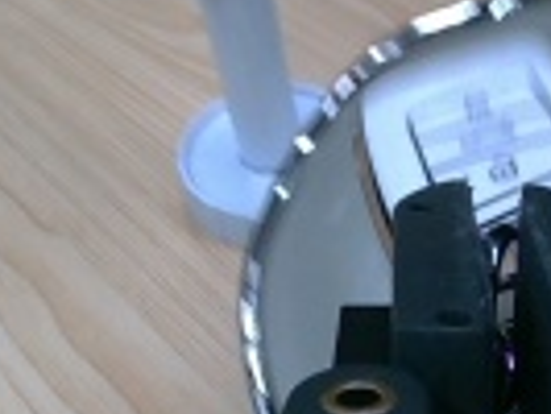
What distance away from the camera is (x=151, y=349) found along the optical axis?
0.860ft

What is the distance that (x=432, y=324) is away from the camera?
0.078 m

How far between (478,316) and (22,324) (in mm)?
220

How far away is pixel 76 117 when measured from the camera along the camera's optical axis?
0.334 meters

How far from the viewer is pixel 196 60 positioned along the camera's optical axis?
34.5 cm

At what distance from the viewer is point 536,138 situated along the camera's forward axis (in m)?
0.143

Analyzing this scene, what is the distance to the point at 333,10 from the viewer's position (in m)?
0.351

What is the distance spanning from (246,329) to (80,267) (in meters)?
0.142

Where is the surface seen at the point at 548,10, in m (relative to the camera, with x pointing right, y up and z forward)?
(0.048, 0.035, 0.155)

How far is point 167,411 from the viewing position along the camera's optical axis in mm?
247

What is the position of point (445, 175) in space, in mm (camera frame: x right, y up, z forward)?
(29, 5, 148)

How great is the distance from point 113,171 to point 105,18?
0.087 metres

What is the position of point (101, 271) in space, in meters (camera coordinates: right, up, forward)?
(-0.051, -0.020, 0.285)

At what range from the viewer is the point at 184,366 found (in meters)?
0.256

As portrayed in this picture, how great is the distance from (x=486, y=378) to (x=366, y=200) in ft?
0.302

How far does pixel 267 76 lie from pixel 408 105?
0.330 ft

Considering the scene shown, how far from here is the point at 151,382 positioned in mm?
254
